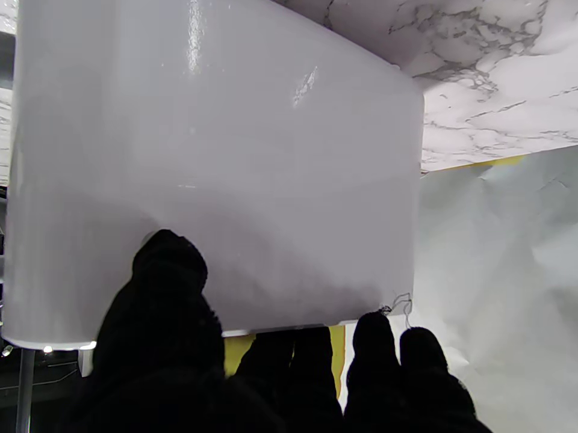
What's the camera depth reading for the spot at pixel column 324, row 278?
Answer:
14.5 centimeters.
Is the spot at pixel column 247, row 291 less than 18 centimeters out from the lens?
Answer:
Yes.
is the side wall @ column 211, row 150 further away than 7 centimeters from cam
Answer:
Yes.
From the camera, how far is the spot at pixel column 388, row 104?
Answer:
17.1 centimeters.
